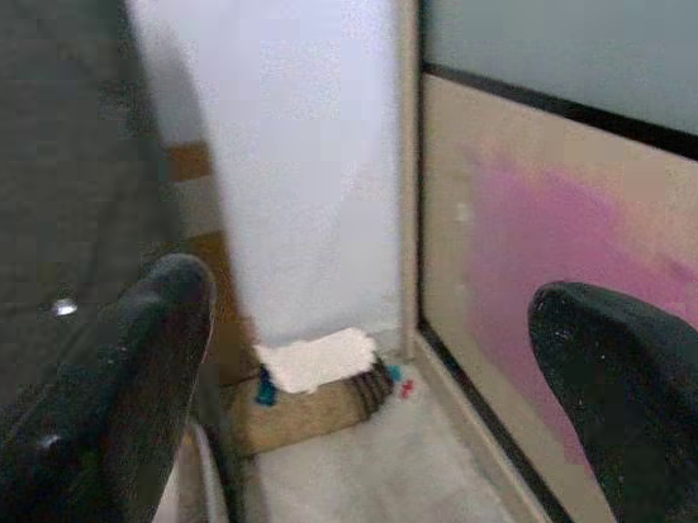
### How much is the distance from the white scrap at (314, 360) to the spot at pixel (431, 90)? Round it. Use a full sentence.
The direct distance between the white scrap at (314, 360) and the spot at pixel (431, 90) works out to 61 cm.

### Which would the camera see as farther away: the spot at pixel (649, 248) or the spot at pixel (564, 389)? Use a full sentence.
Of the two, the spot at pixel (649, 248) and the spot at pixel (564, 389), the farther is the spot at pixel (649, 248).

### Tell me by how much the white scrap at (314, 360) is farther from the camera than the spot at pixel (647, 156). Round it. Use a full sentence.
Relative to the spot at pixel (647, 156), the white scrap at (314, 360) is further back by 64 cm.

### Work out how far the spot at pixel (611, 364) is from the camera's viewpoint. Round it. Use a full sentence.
From where the picture was taken, the spot at pixel (611, 364) is about 8 cm away.

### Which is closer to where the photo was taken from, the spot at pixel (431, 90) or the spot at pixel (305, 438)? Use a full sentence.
Of the spot at pixel (431, 90) and the spot at pixel (305, 438), the camera is closer to the spot at pixel (431, 90).

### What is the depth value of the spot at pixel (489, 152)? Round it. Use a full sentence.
The estimated depth of the spot at pixel (489, 152) from the camera is 77 cm.

